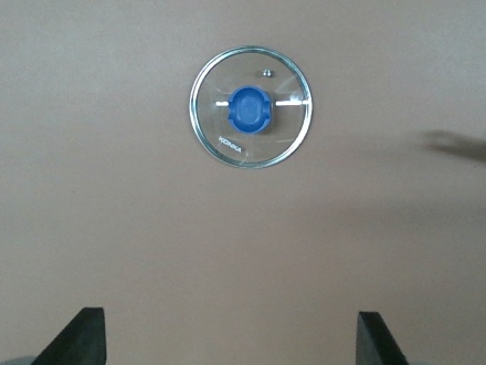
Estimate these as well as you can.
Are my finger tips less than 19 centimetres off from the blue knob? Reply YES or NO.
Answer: NO
